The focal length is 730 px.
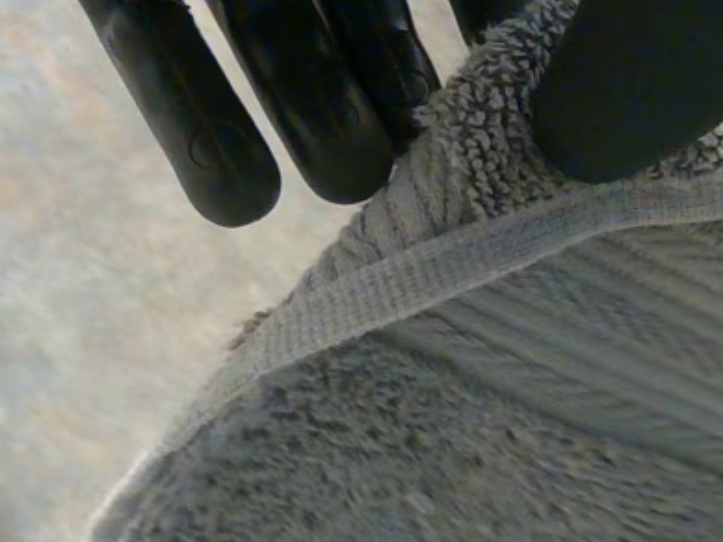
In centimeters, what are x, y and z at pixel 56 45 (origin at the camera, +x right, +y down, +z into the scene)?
(-26.1, -19.5, 63.5)

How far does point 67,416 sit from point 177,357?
0.10 m

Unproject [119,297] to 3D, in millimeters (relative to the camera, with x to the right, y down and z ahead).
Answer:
(-213, 23, 673)

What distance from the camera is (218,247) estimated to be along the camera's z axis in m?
0.68

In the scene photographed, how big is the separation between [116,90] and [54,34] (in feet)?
0.22

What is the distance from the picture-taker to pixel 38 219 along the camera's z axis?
2.142 feet

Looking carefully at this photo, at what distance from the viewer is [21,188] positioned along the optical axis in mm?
647

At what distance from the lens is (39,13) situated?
62.9 cm

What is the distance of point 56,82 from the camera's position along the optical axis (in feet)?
2.10

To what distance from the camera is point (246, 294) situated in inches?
27.20

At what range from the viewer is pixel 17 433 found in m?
0.68

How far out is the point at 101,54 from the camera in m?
0.64

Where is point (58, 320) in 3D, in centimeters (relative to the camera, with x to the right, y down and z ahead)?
(-26.3, 4.2, 66.7)

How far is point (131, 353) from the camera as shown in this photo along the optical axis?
2.236ft
